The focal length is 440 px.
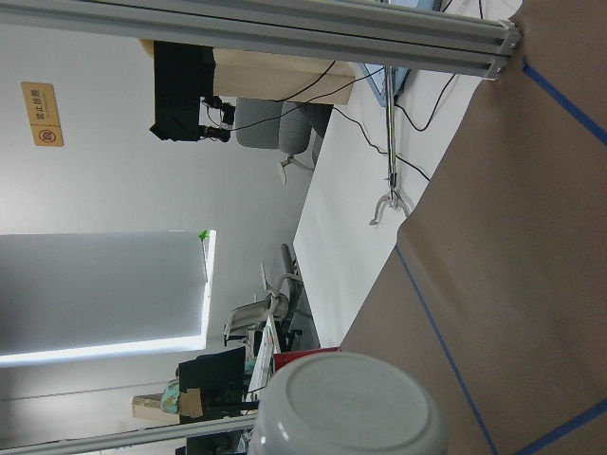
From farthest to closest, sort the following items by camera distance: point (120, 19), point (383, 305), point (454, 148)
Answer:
1. point (383, 305)
2. point (454, 148)
3. point (120, 19)

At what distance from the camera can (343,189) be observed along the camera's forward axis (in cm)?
133.8

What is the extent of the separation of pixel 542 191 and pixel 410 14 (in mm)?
258

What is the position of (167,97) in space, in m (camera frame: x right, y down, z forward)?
(-0.367, -0.346, 1.175)

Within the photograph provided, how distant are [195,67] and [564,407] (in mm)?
1053

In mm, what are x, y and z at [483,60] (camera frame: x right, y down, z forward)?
(224, -208, 549)

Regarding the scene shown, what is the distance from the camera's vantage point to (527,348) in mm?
547

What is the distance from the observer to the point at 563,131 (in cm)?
49.1

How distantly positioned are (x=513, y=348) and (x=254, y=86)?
3.059ft

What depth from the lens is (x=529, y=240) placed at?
0.540 metres

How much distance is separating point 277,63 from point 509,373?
0.964 m

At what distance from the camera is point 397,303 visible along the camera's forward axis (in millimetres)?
847

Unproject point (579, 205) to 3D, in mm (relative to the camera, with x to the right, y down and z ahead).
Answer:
(298, -23, 474)

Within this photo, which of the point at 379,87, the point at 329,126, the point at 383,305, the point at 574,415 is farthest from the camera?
the point at 329,126

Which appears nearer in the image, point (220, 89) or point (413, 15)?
point (413, 15)

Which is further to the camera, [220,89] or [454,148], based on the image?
[220,89]

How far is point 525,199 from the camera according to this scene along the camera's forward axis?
0.544 metres

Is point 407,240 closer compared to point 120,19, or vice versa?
point 120,19

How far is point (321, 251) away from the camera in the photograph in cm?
152.8

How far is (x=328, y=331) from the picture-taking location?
146.6cm

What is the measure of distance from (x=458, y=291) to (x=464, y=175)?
17.6cm

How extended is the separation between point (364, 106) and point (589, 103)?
76.7 centimetres

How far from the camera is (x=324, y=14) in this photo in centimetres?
46.3
